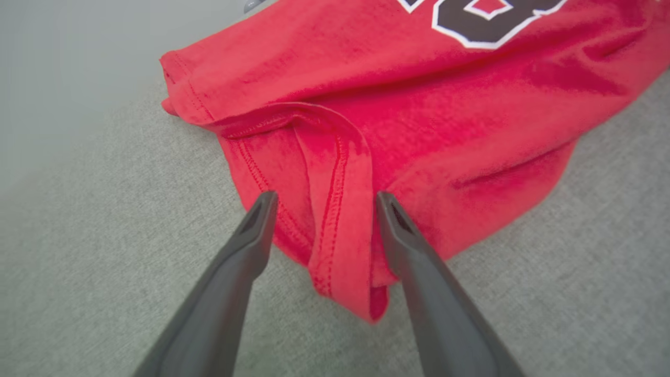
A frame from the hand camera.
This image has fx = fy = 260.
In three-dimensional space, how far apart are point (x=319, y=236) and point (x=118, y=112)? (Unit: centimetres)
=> ~24.3 centimetres
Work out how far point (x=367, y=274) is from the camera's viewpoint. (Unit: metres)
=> ~0.097 metres
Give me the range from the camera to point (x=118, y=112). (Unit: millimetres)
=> ~230 millimetres
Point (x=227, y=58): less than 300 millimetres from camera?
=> yep
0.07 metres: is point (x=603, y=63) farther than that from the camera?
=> yep
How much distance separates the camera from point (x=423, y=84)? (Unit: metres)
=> ~0.137 metres
